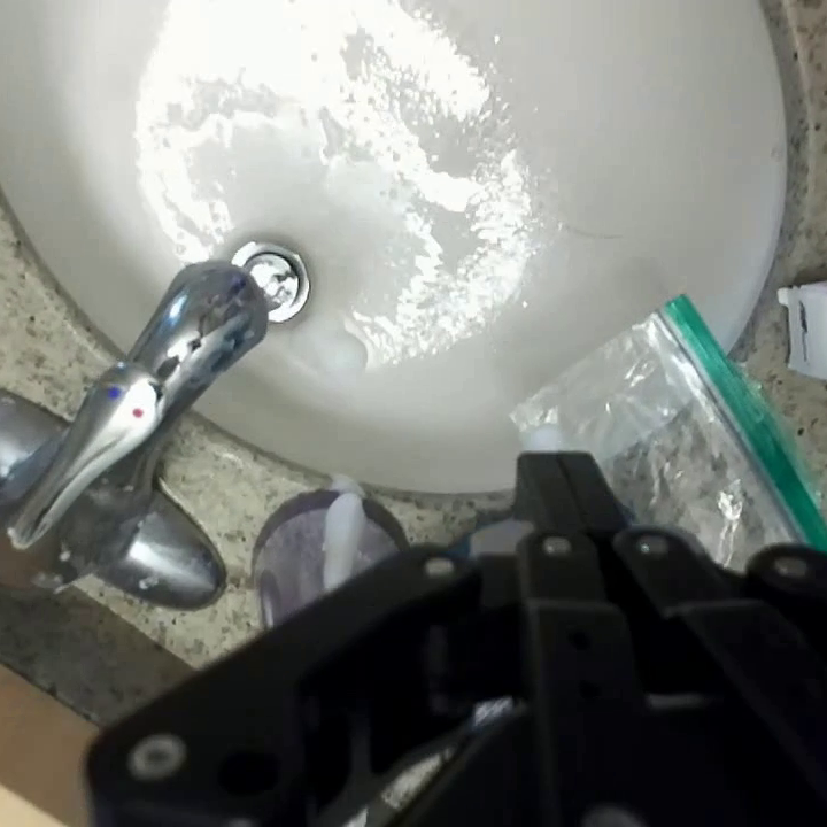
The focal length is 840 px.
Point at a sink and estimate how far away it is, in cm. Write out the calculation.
Position in the image: (646, 231)
Endpoints: (32, 246), (775, 246)
Apparent size = 775 - 32 = 743 px
Real size ~ 35.8 cm
Depth = focal length * real size / apparent size = 840 * 35.8 / 743 = 40.5 cm
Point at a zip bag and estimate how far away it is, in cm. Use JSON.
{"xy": [680, 437], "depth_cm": 42.5}
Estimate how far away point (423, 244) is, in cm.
40.6
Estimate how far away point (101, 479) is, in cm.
34.8
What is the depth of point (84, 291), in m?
0.40
